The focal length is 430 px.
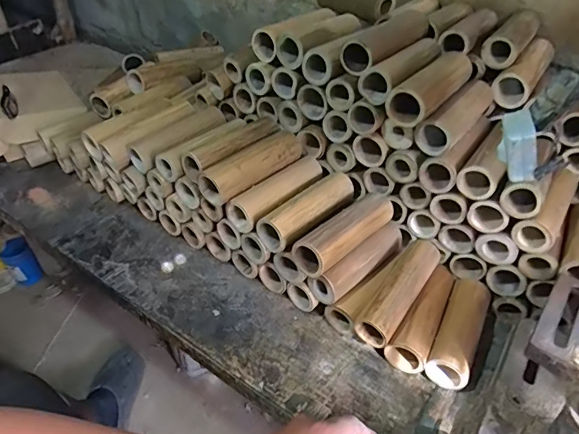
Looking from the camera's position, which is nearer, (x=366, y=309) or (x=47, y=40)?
(x=366, y=309)

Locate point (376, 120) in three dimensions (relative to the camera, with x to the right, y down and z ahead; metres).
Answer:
(0.127, -0.142, 0.635)

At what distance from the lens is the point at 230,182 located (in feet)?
2.095

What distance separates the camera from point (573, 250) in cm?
59.6

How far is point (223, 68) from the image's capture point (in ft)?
2.546

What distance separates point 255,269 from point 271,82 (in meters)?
0.314

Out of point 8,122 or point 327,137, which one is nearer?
point 327,137

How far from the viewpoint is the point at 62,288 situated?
1.388 meters

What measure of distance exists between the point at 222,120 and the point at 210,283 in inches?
11.99

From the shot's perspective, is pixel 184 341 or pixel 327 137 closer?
pixel 184 341

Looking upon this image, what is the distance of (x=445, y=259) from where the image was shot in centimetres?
69.1

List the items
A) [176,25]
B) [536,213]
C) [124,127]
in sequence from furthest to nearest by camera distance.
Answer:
[176,25]
[124,127]
[536,213]

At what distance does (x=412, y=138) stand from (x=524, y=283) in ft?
0.886

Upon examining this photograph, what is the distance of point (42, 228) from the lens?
813mm

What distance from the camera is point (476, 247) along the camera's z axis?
0.642 meters

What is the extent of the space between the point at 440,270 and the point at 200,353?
1.276 ft

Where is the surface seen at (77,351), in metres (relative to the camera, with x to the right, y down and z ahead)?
(-0.581, 0.368, 1.187)

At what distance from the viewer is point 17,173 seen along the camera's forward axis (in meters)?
0.947

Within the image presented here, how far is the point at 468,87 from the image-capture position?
677mm

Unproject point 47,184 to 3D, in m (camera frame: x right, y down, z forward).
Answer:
(-0.511, -0.068, 0.914)

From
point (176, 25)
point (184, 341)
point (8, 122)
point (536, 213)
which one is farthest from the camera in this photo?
point (176, 25)

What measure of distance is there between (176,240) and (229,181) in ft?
0.714

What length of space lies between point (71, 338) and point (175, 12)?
3.263 feet
